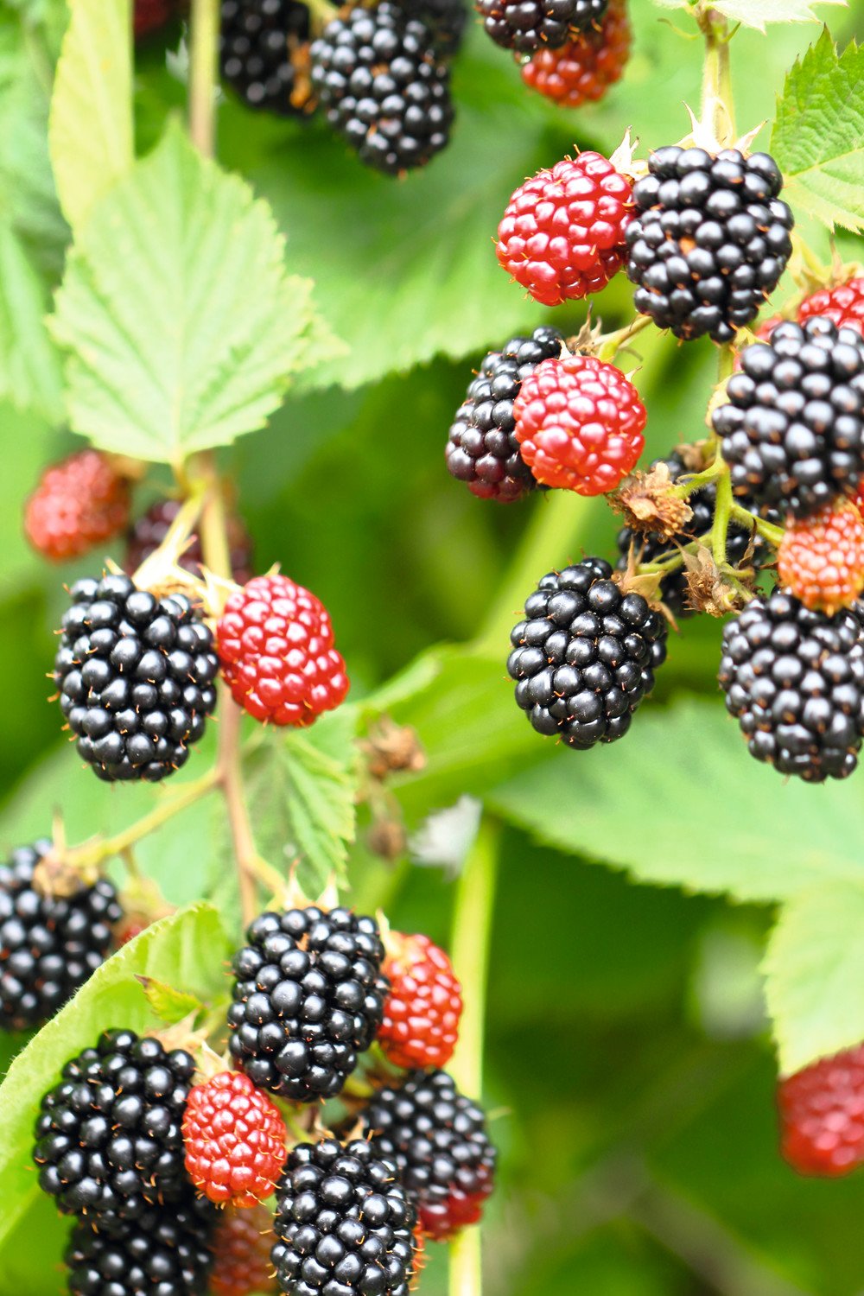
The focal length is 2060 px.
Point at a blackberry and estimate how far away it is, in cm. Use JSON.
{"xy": [135, 676], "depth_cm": 25.6}
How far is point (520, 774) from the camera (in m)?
0.34
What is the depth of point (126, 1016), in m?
0.26
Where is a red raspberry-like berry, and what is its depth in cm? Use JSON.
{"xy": [566, 230], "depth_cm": 23.6}
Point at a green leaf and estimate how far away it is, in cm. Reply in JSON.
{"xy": [179, 310], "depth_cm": 30.1}
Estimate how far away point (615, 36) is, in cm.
28.4
